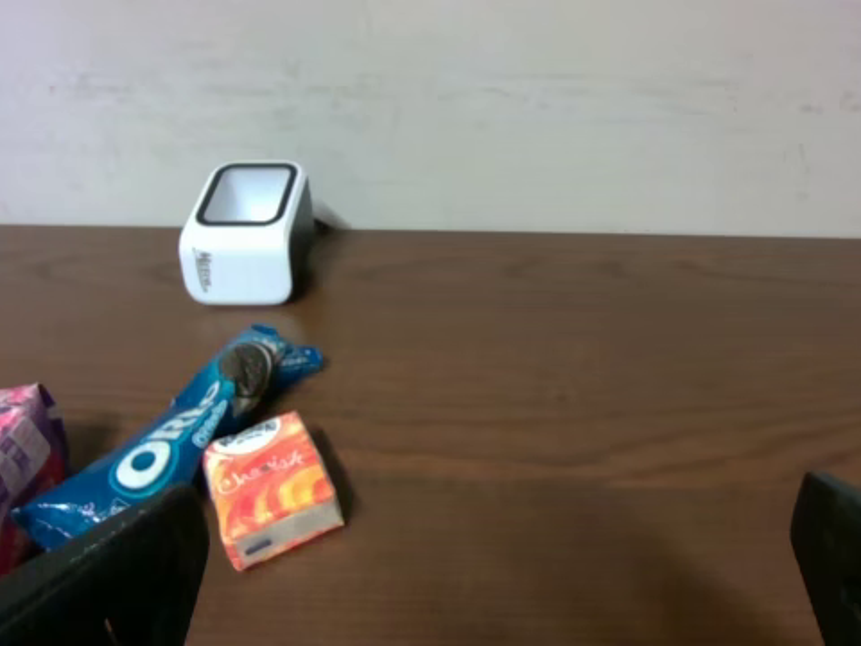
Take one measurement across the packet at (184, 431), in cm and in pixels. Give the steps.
Actual size ≈ 17.1 cm
Edge pixels: (39, 544), (294, 346)
Apparent size = √((294 − 39)² + (544 − 346)²) = 323 px
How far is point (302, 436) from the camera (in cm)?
30.3
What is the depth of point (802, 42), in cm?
50.6
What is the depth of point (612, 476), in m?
0.320
